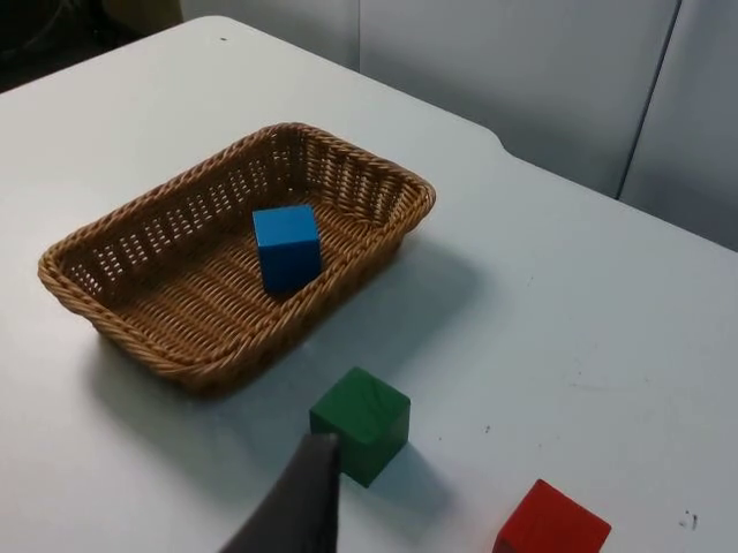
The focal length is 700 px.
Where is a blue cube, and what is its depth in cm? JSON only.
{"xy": [286, 244], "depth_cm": 56.3}
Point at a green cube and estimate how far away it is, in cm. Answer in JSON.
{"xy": [360, 423], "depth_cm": 45.6}
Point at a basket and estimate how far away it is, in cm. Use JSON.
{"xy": [174, 358], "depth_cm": 46.9}
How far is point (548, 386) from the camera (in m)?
0.547
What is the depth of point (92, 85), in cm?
87.1
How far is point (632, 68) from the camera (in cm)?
71.3
